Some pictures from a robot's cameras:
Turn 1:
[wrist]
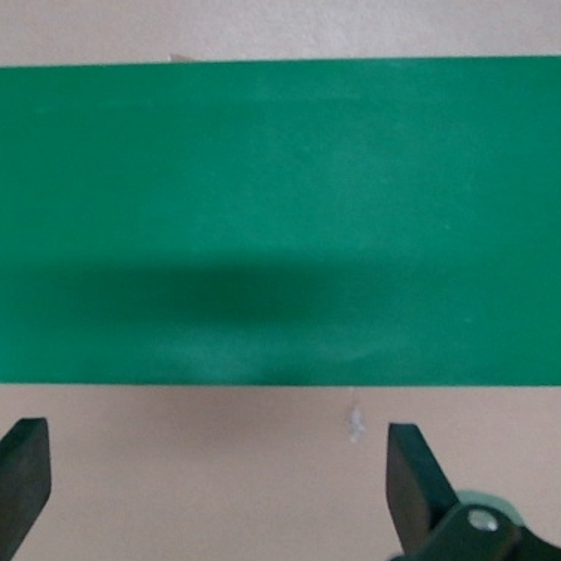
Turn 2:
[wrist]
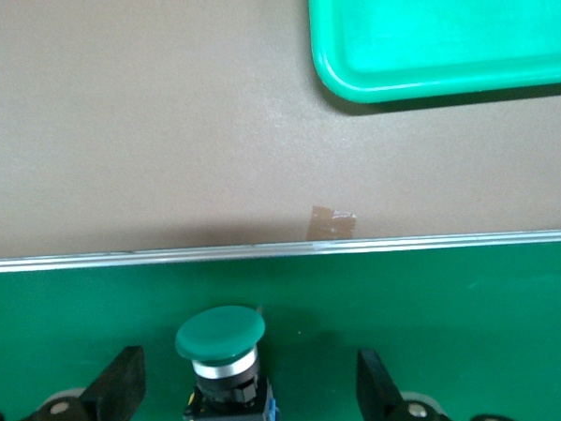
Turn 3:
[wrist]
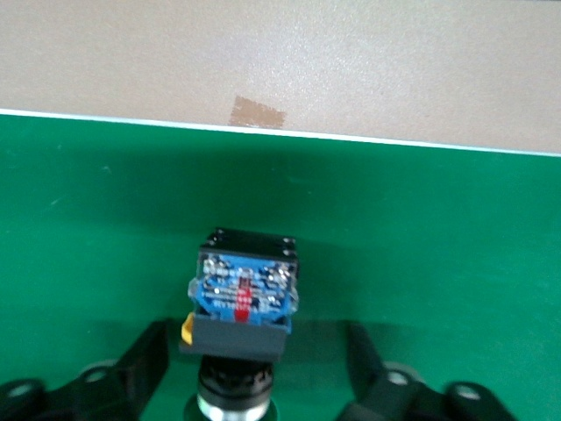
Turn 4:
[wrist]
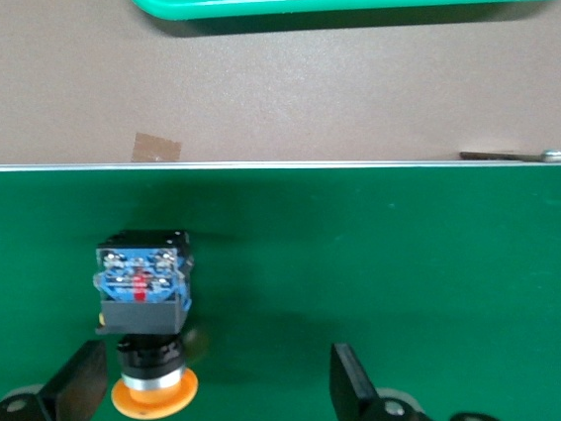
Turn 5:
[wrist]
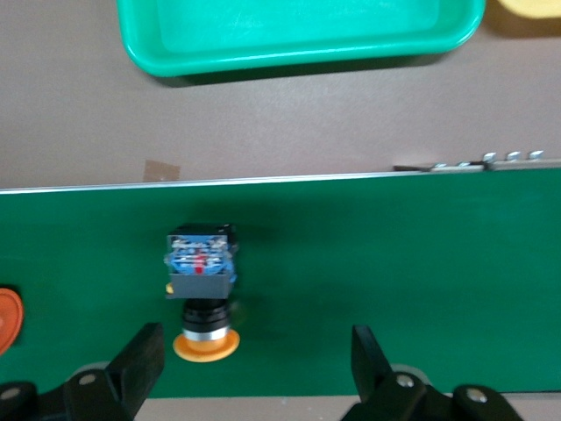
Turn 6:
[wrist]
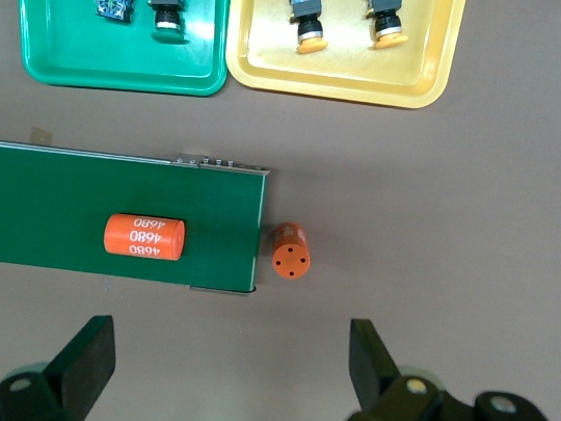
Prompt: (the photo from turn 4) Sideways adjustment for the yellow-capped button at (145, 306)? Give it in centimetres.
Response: Should be 3.0 centimeters left.

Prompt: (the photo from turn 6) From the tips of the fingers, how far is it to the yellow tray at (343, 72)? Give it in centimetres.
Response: Estimated at 40.8 centimeters.

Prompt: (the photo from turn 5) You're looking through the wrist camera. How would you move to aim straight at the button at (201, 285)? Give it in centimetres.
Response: Move 3.4 centimeters left and 1.7 centimeters up to align with the button at (201, 285).

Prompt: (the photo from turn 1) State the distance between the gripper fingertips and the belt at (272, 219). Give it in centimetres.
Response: Around 11.5 centimeters, I'd say.

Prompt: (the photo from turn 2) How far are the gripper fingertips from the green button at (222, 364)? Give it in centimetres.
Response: About 1.7 centimeters straight-line.

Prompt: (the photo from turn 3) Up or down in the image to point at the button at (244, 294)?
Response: Up, in the camera frame.

